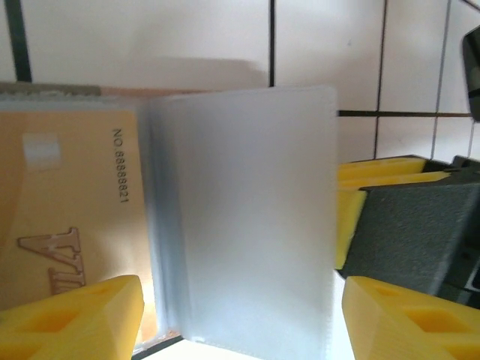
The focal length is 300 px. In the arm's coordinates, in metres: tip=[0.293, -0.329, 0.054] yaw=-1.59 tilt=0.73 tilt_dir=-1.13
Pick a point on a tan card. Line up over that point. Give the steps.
Tan card: at (73, 220)
Going straight down, the gripper lands at: (198, 261)
Gap right in the image ≈ -0.040 m
Gap up in the image ≈ 0.022 m
Image right, in the arm's axes = (cos(yaw), sin(yaw)) = (cos(-1.59), sin(-1.59)) = (-0.019, -1.000)
Image up, in the arm's axes = (-sin(yaw), cos(yaw)) = (1.000, -0.019)
Move = gap right × image right + gap up × image up = -0.040 × (-0.019, -1.000) + 0.022 × (1.000, -0.019) = (0.023, 0.040) m
New position = tip + move = (0.293, -0.329) + (0.023, 0.040) = (0.316, -0.289) m
Length of the move = √(0.023² + 0.040²) = 0.046 m
Already lined up (within 0.02 m)? 0.046 ≥ 0.02, so no
